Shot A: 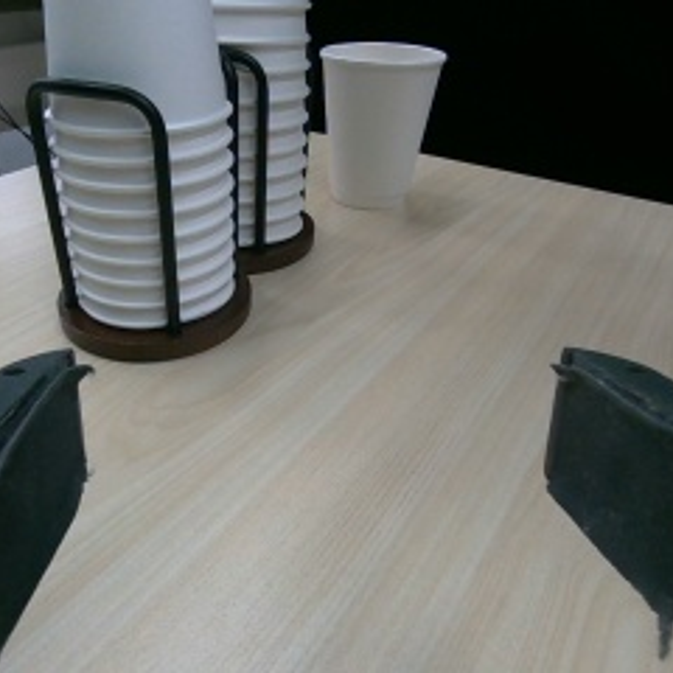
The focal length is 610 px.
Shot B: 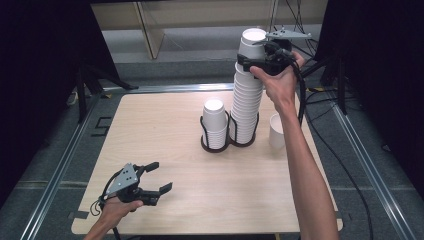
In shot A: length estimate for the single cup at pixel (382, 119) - 12 cm
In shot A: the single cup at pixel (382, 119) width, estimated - 7 cm
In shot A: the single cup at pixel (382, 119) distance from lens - 42 cm
